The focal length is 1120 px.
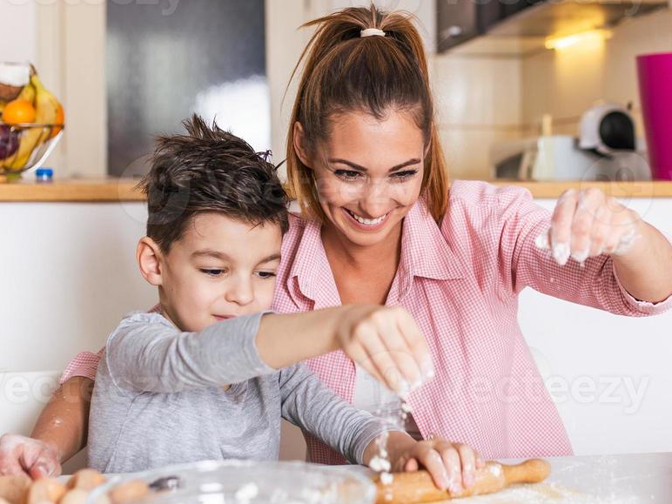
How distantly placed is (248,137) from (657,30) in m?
1.73

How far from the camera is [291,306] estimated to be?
1489 millimetres

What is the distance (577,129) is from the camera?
3495 millimetres

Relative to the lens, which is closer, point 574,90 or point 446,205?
point 446,205

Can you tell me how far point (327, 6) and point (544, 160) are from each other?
1531 mm

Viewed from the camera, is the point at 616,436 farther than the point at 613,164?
No

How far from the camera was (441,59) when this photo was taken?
13.9ft

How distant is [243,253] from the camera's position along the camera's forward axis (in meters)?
1.24

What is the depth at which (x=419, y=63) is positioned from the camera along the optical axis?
1436 millimetres

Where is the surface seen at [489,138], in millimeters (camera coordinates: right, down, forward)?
(589, -435, 4240)

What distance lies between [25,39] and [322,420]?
3019mm

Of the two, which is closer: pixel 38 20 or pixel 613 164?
pixel 613 164

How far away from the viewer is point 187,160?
127 centimetres

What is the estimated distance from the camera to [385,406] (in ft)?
4.21

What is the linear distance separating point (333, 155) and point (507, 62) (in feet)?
9.84

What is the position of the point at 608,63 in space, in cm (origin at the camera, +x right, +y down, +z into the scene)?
(80, -55, 320)

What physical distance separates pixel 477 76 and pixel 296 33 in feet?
2.31

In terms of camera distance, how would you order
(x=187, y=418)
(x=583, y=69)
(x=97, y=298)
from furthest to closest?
1. (x=583, y=69)
2. (x=97, y=298)
3. (x=187, y=418)

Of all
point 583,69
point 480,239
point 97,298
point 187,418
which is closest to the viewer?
point 187,418

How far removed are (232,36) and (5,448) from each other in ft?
9.98

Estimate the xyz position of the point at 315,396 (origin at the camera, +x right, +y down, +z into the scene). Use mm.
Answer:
(-23, 166, 1295)

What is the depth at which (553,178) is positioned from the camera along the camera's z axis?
8.94 feet

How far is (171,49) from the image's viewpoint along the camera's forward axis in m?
4.05
